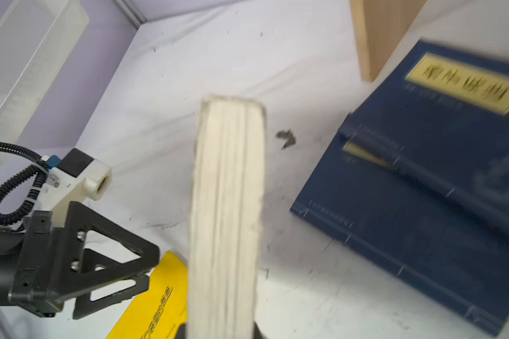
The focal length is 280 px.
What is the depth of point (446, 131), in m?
0.260
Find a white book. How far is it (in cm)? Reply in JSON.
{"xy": [231, 136], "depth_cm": 6.4}
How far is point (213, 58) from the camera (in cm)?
53.1
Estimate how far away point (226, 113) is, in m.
0.064
